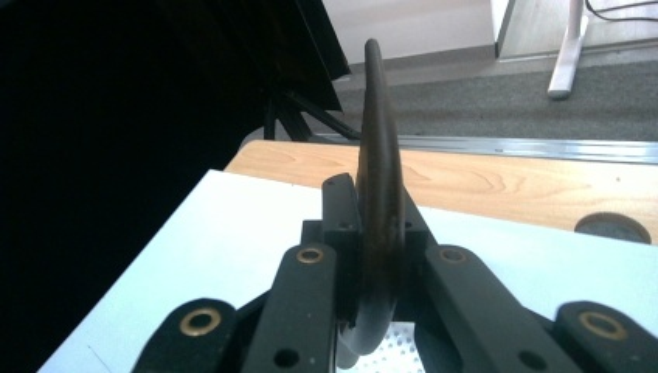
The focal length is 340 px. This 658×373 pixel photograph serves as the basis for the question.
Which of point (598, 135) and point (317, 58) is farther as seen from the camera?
point (317, 58)

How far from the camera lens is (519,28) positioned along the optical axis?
5.027ft

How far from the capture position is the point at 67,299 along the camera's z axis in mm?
1017

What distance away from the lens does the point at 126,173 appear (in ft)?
3.706

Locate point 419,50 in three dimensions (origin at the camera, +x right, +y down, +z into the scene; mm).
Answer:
(442, -654, 1626)

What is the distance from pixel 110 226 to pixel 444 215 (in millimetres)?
1128

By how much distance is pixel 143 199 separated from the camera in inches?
46.57

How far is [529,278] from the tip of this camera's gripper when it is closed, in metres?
0.231

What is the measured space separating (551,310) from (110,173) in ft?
3.986

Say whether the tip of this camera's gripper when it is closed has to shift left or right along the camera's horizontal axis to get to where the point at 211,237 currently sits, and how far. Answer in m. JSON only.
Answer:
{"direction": "left", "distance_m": 0.172}

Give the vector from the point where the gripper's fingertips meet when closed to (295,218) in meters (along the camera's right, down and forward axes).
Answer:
(-0.050, 0.034, 0.316)

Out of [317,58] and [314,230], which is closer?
[314,230]

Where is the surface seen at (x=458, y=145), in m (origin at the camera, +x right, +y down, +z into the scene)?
(0.476, -0.148, 1.230)

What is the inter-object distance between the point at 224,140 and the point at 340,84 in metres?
0.787

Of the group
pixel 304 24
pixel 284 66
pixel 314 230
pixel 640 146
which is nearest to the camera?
pixel 314 230

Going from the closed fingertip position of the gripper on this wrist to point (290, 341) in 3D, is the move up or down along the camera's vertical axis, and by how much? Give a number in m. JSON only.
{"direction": "down", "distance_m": 0.017}

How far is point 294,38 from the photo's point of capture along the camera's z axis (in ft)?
4.254

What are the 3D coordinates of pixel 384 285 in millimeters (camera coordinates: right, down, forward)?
(12, 22, 74)

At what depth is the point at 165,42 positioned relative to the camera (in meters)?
1.193

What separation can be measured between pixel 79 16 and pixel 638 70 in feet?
5.809

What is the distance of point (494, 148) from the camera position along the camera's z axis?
1150mm

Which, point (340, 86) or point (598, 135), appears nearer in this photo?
point (598, 135)

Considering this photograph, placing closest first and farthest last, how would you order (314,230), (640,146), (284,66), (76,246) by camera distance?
(314,230) → (640,146) → (76,246) → (284,66)

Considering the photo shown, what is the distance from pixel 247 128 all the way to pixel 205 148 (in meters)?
0.244

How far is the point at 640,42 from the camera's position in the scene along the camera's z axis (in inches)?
47.32

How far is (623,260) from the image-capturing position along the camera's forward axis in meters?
0.253

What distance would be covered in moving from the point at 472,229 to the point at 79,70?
1.158 metres
